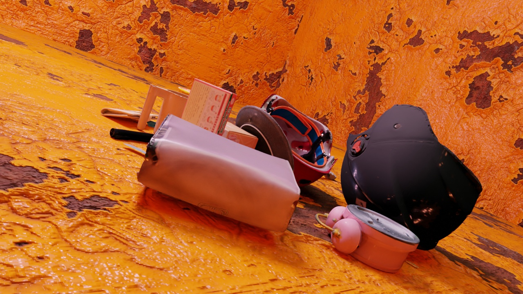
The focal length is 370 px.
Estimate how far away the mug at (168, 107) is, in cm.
85.2
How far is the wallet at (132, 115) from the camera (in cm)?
86.7
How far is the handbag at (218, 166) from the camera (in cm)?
51.2
